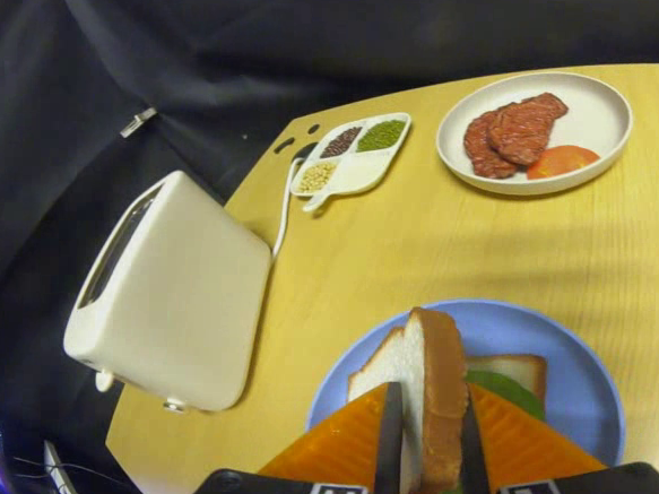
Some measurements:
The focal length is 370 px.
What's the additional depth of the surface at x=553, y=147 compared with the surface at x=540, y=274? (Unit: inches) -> 2.0 in
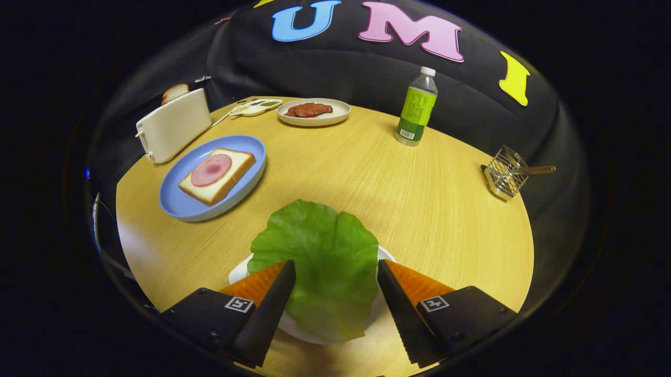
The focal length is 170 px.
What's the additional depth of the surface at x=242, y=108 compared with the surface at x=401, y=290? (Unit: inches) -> 14.2 in
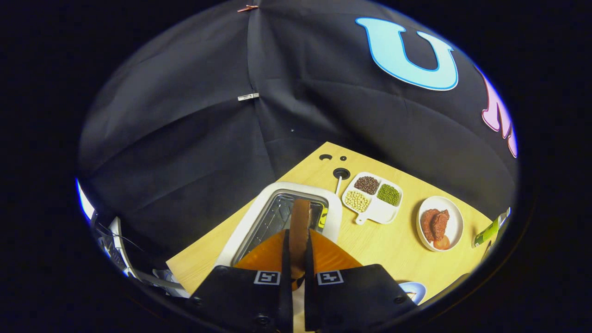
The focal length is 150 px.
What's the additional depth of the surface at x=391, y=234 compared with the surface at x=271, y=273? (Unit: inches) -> 8.6 in
